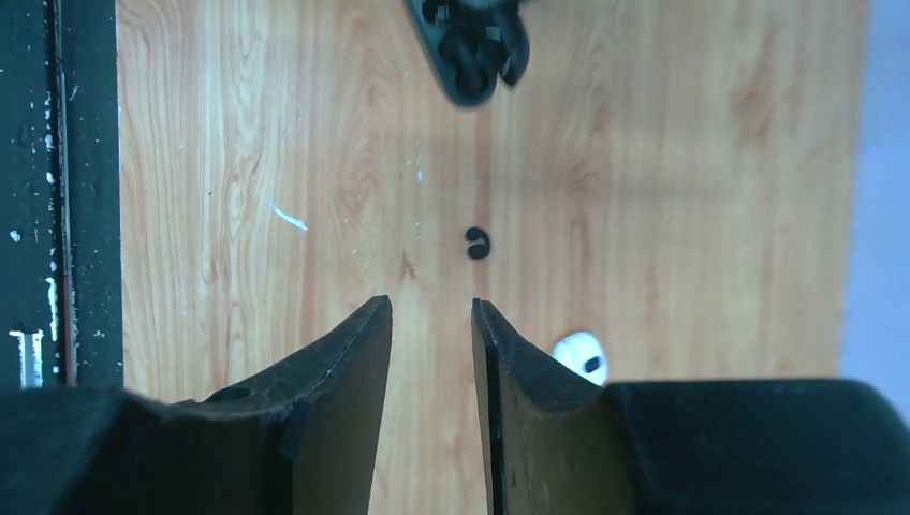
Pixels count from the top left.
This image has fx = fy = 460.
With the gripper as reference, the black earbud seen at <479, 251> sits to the right.
